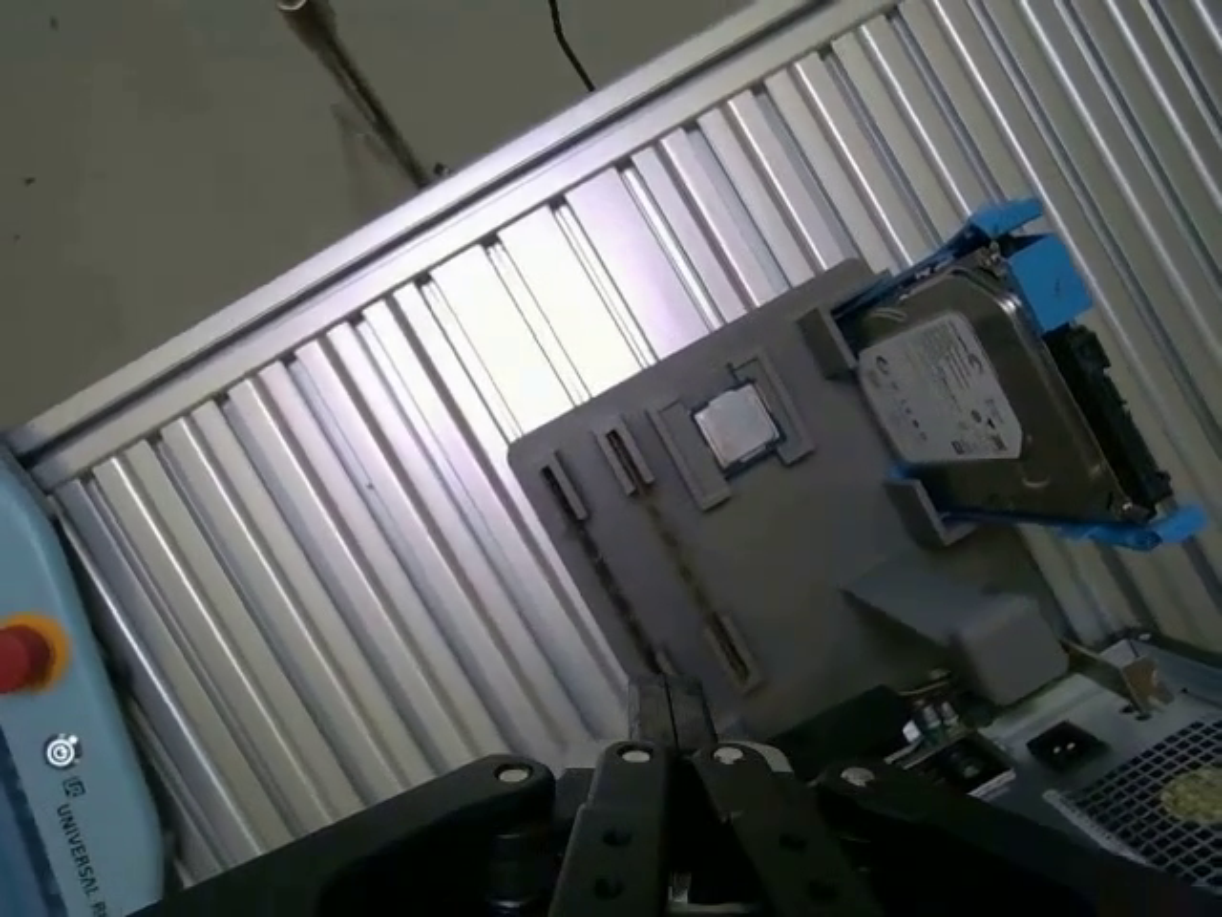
> What does the small square silver chip measure across, in centimetres?
Probably around 3.2 cm.
> I want to know how far the small square silver chip is from the camera. Answer in centimetres.
Estimated at 36.7 cm.
> Nearer to camera: the blue bracket, or the ram?
the blue bracket
